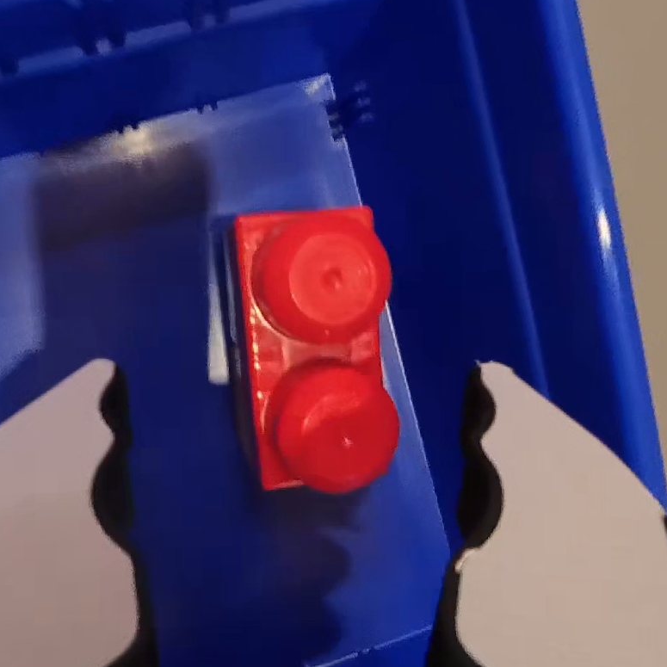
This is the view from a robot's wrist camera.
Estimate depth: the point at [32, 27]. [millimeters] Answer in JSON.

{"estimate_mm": 139}

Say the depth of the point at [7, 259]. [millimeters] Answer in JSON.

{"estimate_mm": 198}

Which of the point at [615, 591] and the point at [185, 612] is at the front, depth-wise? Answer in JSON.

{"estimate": "point at [615, 591]"}

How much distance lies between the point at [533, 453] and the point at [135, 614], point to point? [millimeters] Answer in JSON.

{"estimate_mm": 60}

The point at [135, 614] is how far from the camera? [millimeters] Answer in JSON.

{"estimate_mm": 70}

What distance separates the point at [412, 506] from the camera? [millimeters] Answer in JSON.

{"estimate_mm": 230}

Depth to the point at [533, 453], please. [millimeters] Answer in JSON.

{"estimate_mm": 101}

